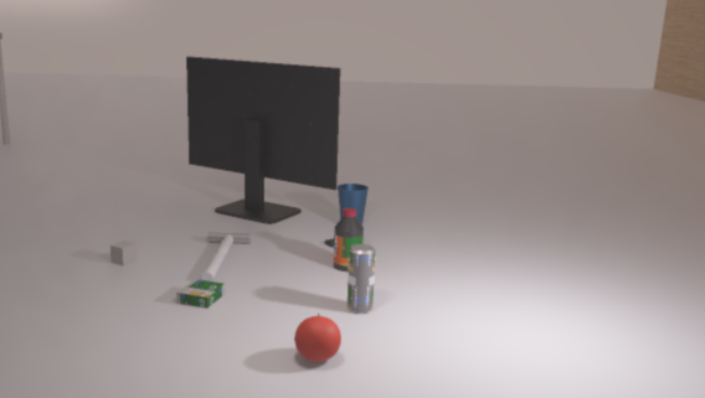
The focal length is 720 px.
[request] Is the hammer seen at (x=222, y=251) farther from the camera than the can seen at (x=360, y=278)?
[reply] yes
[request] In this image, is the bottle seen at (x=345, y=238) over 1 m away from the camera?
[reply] yes
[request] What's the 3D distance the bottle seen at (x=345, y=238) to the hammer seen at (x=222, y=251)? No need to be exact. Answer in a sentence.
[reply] Measured point to point, the bottle seen at (x=345, y=238) and the hammer seen at (x=222, y=251) are 0.3 m apart.
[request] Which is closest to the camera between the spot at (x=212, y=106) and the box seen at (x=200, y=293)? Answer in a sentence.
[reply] In this photo, of the spot at (x=212, y=106) and the box seen at (x=200, y=293), the one closer to the camera is the box seen at (x=200, y=293).
